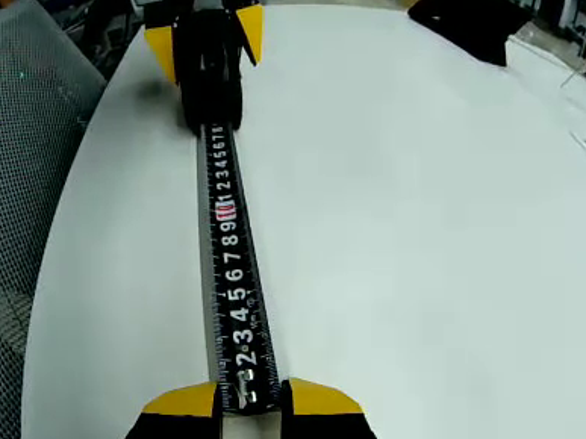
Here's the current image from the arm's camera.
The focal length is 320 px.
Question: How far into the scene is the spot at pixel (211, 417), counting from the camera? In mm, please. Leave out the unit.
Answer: 76

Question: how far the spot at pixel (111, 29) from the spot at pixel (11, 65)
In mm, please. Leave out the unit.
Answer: 1078

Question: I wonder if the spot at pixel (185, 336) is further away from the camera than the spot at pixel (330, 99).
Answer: No

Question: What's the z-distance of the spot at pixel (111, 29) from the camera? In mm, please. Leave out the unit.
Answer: 955

